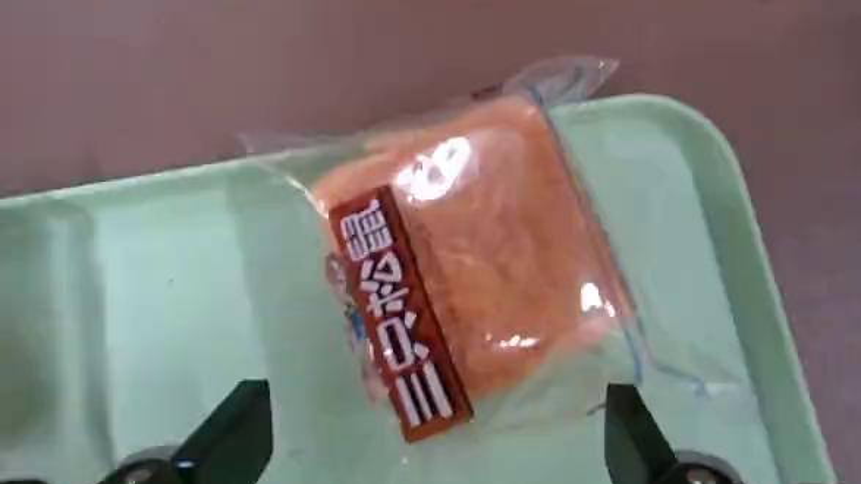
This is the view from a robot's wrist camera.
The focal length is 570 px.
Calculate the end-effector-frame translation, excluding approach, that aligns the gripper with the smooth matt mint-green plastic tray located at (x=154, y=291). -> left: 98 mm / up: 19 mm
Moving forward 10 mm along where it's aimed, does the hand stay short of the smooth matt mint-green plastic tray? -> yes
